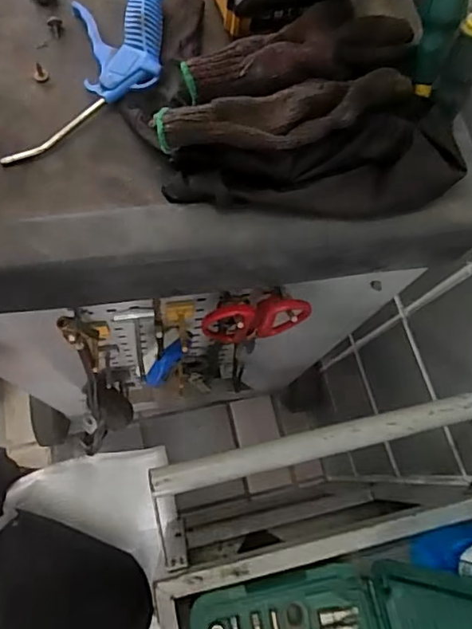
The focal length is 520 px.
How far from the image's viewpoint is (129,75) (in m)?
0.407

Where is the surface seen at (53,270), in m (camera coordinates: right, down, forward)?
(-0.127, -0.032, 0.357)

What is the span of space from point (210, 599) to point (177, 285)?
0.316 m

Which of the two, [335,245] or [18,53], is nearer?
[335,245]

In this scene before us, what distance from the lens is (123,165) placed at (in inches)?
15.99

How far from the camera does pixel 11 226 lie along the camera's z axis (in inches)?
13.97

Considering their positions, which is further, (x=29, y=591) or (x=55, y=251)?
(x=29, y=591)

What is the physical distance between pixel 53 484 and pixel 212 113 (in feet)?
3.318

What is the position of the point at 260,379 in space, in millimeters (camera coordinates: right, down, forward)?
(43, 116, 1048)

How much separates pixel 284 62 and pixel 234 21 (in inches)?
3.28

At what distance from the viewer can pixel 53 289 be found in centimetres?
38.0

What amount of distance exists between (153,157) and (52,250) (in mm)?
116

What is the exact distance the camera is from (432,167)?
1.218 ft

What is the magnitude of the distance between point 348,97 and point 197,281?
175mm

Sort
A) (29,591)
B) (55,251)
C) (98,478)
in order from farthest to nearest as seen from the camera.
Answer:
(98,478), (29,591), (55,251)

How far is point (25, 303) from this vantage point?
39.6 cm

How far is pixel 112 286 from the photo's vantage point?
0.387 metres

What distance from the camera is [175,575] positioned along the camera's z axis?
543 mm

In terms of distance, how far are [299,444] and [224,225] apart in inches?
10.30

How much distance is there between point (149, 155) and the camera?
1.336 feet

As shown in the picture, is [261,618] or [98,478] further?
[98,478]

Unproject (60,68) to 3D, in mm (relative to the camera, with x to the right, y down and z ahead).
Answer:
(-156, -218, 427)

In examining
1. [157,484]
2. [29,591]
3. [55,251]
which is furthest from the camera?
[29,591]
